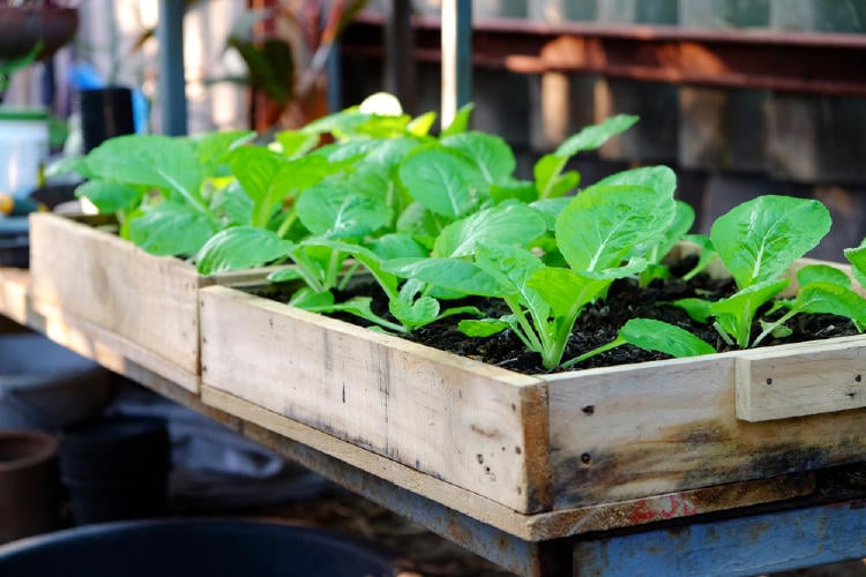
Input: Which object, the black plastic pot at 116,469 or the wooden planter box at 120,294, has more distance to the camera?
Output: The black plastic pot is the farther one.
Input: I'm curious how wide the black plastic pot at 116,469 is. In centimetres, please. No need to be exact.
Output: I'd put it at 17 centimetres.
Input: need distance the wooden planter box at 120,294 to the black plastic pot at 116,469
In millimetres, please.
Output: It's about 1043 millimetres.
